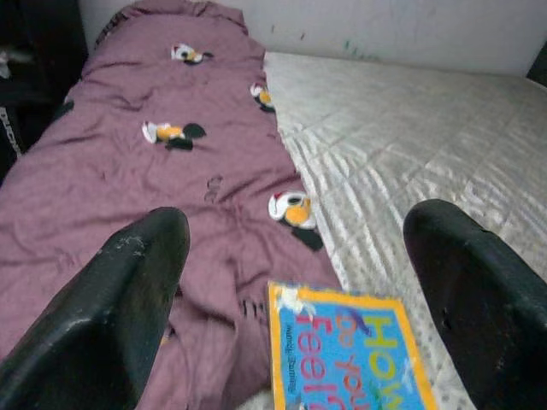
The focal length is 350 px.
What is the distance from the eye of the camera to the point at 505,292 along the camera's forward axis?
6.0cm

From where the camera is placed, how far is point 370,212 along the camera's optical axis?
0.62m

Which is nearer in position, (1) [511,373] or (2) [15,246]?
(1) [511,373]

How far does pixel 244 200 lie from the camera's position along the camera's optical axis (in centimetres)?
56.8

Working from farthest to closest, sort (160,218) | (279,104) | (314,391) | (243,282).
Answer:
(279,104), (243,282), (314,391), (160,218)

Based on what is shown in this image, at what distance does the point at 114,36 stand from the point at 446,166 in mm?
983

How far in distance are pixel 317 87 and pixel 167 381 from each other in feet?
3.20

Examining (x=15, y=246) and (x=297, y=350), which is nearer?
(x=297, y=350)

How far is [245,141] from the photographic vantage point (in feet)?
2.35

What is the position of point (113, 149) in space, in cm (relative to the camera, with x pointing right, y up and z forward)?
(-30.1, 10.1, 64.3)

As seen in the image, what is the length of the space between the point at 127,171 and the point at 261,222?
25.8 centimetres

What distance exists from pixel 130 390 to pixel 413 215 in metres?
0.08

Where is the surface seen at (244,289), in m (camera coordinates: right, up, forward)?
(-0.035, -0.095, 0.389)

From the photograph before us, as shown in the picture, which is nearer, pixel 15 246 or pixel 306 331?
pixel 306 331

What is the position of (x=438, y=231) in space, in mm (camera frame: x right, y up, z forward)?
(39, -7, 84)

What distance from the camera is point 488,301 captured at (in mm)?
65

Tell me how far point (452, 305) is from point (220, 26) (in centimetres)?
124.5

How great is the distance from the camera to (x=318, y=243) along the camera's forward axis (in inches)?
20.46

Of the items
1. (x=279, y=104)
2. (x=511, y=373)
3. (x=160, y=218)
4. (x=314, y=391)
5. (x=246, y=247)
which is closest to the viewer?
(x=511, y=373)

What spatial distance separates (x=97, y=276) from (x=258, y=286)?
13.62 inches

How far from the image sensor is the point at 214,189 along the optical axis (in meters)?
0.57

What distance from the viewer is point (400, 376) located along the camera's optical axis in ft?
1.24

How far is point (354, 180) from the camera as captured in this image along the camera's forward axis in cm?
69.5
